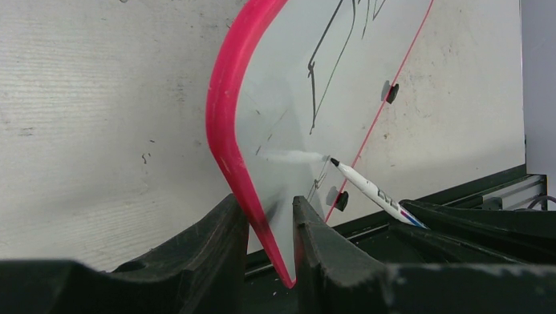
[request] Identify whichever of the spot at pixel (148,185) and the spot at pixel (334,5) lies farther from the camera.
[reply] The spot at pixel (148,185)
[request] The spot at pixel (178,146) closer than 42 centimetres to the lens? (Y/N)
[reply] Y
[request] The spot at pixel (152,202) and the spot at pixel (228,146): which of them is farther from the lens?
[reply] The spot at pixel (152,202)
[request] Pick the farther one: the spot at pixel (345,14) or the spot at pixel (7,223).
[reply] The spot at pixel (7,223)
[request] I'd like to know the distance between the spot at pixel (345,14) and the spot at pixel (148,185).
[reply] 22.6 centimetres
